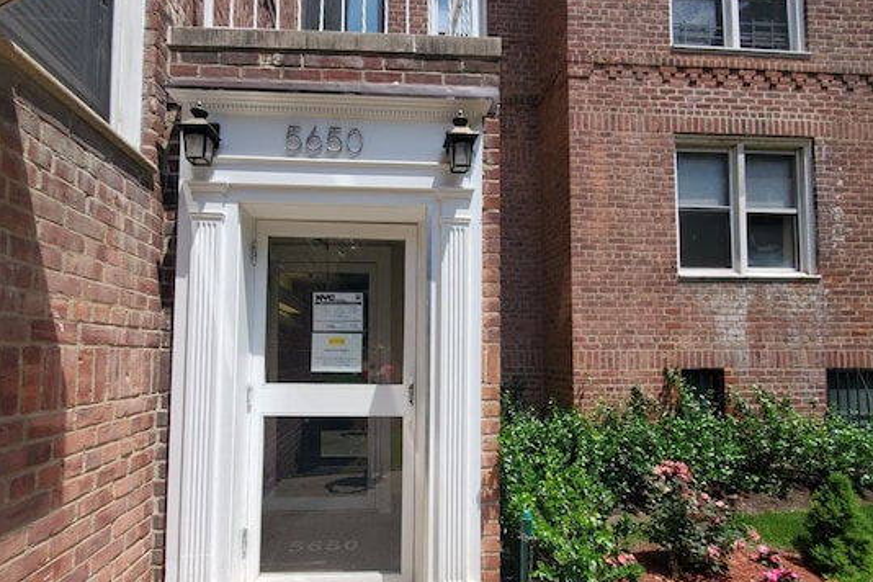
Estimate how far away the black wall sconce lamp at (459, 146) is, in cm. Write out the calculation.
Endpoints: (465, 115), (452, 173)
Real size ≈ 32.2 cm
Apparent size = sqrt((465 - 452)^2 + (173 - 115)^2) = 59 px
Focal length ≈ 520 px
Depth = focal length * real size / apparent size = 520 * 32.2 / 59 = 283.8 cm
